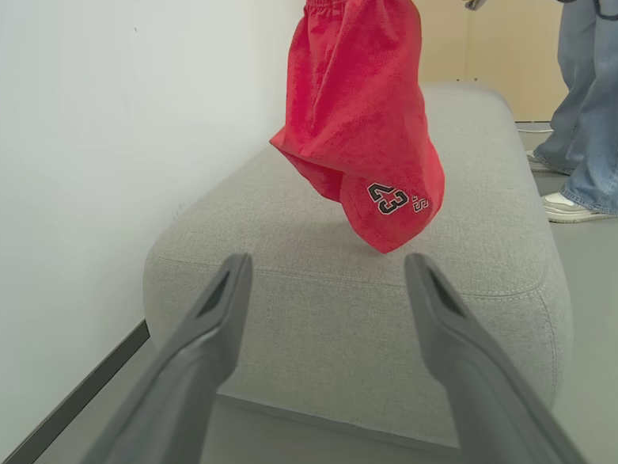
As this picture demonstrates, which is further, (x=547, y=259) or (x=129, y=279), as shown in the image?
(x=129, y=279)

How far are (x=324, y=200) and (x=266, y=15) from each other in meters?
0.958

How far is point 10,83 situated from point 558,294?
0.826m

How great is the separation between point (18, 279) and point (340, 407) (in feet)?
1.839

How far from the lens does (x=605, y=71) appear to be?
0.948 m

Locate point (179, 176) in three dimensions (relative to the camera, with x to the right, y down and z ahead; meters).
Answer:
(-0.315, -0.137, 0.962)

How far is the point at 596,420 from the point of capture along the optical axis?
58.7 cm

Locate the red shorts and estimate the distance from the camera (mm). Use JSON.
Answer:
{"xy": [356, 94], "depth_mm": 319}

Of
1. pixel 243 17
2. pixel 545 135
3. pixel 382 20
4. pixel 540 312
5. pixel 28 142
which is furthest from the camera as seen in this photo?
pixel 545 135

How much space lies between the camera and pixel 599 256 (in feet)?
3.133

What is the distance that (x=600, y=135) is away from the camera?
1.005m

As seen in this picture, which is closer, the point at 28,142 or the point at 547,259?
the point at 547,259

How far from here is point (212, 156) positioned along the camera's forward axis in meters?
1.071

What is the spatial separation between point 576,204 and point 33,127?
1.330 m

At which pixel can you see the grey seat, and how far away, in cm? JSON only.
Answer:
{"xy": [320, 293], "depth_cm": 45.7}

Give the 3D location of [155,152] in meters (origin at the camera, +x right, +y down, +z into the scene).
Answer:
(-0.345, -0.180, 0.891)

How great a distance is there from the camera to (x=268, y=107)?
4.290ft

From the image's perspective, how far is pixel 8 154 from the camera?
62.2 centimetres

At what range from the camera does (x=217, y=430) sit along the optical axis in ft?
2.264
